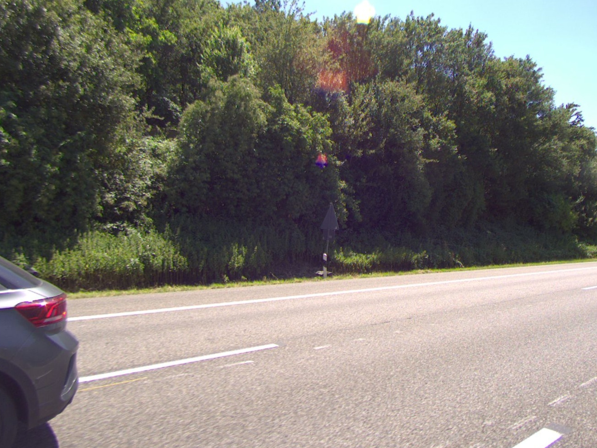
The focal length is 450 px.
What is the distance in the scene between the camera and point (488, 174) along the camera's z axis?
1475 inches

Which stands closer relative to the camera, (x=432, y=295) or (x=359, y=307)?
(x=359, y=307)

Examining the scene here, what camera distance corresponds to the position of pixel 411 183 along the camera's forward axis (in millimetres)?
26391

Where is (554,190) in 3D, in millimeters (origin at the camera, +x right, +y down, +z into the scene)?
(24209, -3055, 42430)

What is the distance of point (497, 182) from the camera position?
1371 inches

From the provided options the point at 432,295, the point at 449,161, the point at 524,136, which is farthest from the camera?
the point at 524,136

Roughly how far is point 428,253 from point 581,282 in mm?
9321

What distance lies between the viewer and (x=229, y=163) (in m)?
18.2

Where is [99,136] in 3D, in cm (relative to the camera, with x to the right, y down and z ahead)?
(-713, -299, 1649)

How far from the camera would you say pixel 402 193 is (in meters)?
25.8

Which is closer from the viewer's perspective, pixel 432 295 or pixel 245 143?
pixel 432 295

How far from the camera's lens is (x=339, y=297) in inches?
439

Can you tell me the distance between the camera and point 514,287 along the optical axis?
45.0ft

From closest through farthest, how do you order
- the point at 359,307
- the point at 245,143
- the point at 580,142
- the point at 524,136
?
1. the point at 359,307
2. the point at 245,143
3. the point at 524,136
4. the point at 580,142

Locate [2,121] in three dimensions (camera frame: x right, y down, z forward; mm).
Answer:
(-8609, -2865, 13466)

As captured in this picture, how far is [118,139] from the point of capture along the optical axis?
17.8m

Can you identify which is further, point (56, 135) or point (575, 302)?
point (56, 135)

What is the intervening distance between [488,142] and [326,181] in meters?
23.3

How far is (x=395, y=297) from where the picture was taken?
11.1 m

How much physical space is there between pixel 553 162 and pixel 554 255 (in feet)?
41.6

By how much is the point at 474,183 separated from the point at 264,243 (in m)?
19.6

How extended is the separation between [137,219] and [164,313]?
8666 mm

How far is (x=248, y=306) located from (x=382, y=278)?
25.3 feet
